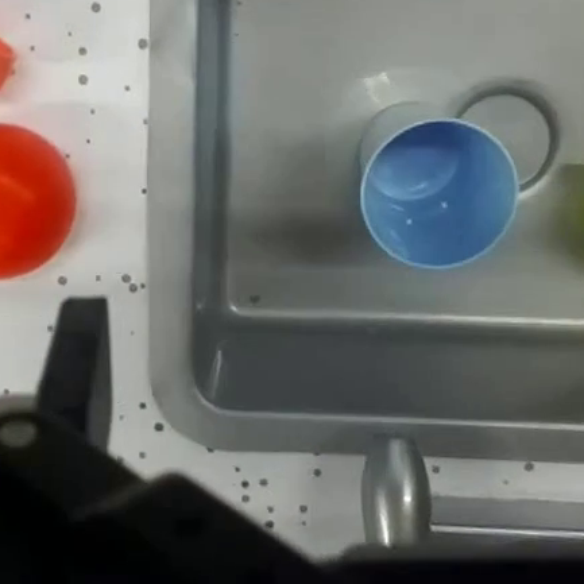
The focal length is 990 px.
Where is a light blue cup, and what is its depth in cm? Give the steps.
Location: (439, 180)
Opposite edges: (401, 260), (462, 121)
Size in the image = √((462 - 401)² + (260 - 121)²) = 152 px
Real size ≈ 4.8 cm
Depth = focal length · real size / size in the image = 990 · 4.8 / 152 = 31.3 cm
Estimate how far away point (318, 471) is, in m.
0.328
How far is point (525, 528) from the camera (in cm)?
30.7
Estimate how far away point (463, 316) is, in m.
0.377
